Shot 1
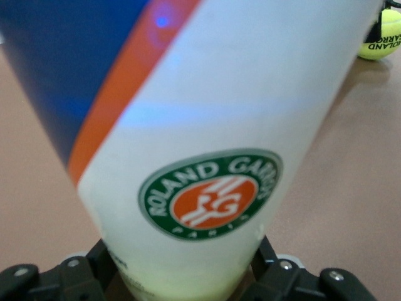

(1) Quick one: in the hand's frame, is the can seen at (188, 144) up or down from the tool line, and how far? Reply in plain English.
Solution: From the hand camera's perspective, the can seen at (188, 144) is offset from the gripper centerline by 2.9 in up.
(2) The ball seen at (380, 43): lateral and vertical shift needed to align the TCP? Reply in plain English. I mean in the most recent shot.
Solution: Lining up the fingers on the ball seen at (380, 43) means moving them 10.5 in to the right and 8.1 in up.
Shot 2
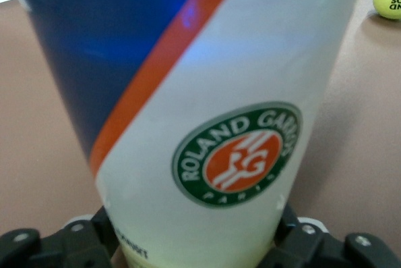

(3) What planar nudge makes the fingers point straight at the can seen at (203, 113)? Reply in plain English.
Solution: The lateral and vertical move bringing the gripper in line with the can seen at (203, 113) is 0.3 in to the right and 2.7 in up.
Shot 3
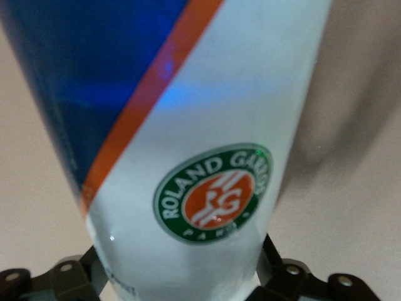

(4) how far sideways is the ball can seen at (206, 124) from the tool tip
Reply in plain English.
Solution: Centering the tool tip on the ball can seen at (206, 124) calls for a sideways translation of 0.5 in to the right.
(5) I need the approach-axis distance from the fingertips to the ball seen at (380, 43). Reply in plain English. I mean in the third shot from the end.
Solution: The remaining forward travel before the fingers are even with the ball seen at (380, 43) is 8.0 in.
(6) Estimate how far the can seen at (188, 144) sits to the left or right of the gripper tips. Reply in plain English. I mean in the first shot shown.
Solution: The horizontal offset in the image from the tool tip to the can seen at (188, 144) is 0.3 in to the right.
